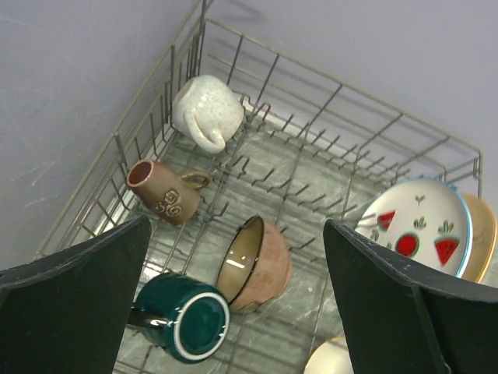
Camera's-eye view: which sideways move, left or right, would carry the gripper clear of the dark green mug?
Answer: right
On a round trip from its current spot to the dark green mug and back, does the gripper's return leg head left in the camera view?
Answer: no
